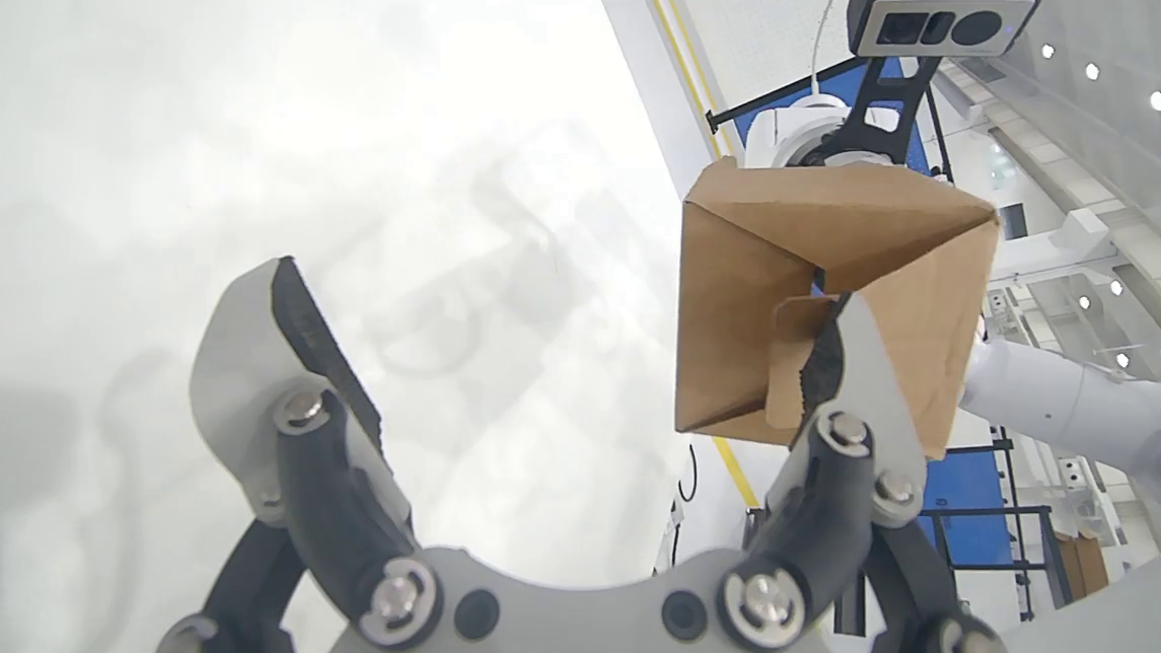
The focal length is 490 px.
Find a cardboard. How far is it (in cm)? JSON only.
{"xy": [897, 236], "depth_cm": 12.6}
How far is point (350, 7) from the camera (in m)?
0.30
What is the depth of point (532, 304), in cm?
39.5
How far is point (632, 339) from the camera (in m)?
0.53
